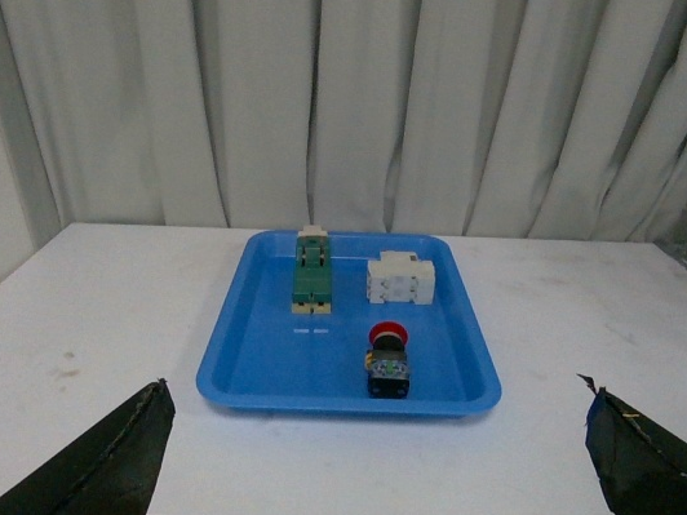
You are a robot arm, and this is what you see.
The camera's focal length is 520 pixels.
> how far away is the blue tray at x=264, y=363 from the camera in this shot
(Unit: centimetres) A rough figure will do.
50 cm
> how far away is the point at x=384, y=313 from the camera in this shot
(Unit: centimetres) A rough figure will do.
58 cm
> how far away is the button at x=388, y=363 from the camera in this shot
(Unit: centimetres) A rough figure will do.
46 cm
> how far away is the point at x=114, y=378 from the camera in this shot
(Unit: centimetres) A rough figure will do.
47 cm
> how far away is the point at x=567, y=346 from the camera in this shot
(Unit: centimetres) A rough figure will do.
54 cm
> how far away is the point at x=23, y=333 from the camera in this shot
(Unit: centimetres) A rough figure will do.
53 cm
